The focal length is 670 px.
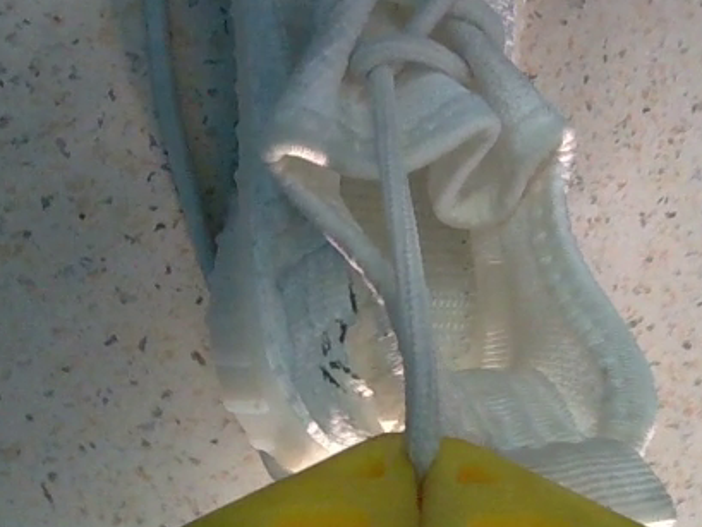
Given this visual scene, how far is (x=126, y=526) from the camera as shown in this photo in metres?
0.181

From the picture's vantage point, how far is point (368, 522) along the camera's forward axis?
0.071 metres

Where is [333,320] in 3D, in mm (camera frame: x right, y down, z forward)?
(-3, 10, 115)

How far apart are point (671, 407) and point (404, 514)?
187mm

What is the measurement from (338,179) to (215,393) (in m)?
0.094

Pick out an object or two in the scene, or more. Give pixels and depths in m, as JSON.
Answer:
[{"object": "shoe", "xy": [373, 163], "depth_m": 0.106}]

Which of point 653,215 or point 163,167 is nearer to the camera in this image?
point 163,167

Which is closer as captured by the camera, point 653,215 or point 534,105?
point 534,105

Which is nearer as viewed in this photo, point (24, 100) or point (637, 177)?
point (24, 100)

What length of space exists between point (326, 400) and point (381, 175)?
1.59 inches

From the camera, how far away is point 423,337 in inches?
3.51

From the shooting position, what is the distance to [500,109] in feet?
0.375

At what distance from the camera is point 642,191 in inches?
8.32

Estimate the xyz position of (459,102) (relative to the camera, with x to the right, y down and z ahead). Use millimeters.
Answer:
(18, -27, 111)

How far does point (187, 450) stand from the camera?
183 millimetres

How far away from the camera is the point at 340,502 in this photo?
0.073 metres

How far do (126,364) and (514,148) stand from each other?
0.116 m

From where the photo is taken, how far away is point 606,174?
0.680 feet
